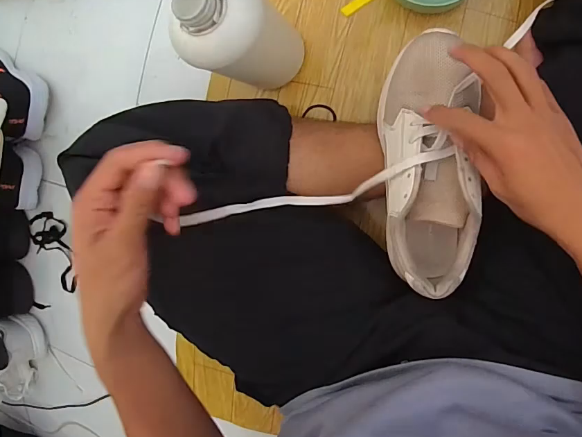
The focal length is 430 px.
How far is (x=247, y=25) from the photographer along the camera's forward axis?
1.001 feet

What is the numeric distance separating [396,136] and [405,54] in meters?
0.080

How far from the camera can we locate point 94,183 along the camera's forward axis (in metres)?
0.262

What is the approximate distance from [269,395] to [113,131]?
31.2cm

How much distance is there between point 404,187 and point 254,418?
434 millimetres

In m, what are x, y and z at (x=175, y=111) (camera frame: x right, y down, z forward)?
(-0.113, -0.099, 0.388)

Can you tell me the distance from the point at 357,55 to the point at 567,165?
0.952 feet

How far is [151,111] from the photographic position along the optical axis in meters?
0.393

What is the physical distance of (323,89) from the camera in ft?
1.591

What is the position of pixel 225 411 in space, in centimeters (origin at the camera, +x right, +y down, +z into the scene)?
(-10.9, 28.8, 59.6)

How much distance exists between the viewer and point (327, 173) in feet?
1.348

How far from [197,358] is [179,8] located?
481 mm

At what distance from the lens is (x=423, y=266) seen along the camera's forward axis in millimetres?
422

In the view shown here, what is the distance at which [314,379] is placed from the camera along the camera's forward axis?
398 mm

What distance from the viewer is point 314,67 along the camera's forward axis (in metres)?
0.484

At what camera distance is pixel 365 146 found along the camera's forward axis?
0.419m

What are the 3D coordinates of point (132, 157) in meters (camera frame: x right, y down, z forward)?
(-0.104, -0.038, 0.261)
